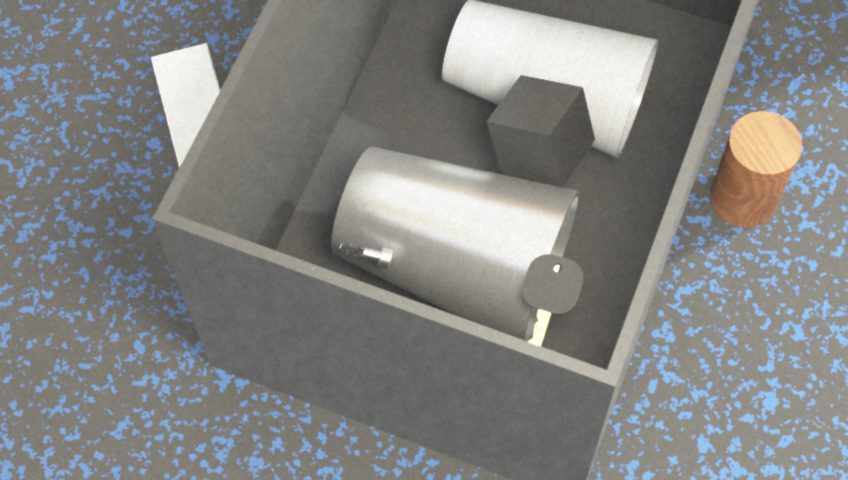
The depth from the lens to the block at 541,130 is 0.712 meters.
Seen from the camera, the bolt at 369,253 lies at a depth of 0.710 meters.
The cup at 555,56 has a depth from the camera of 0.764 meters.
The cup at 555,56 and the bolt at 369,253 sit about 0.148 meters from each other.
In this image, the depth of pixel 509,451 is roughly 0.694 meters.
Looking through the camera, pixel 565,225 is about 0.761 meters away.
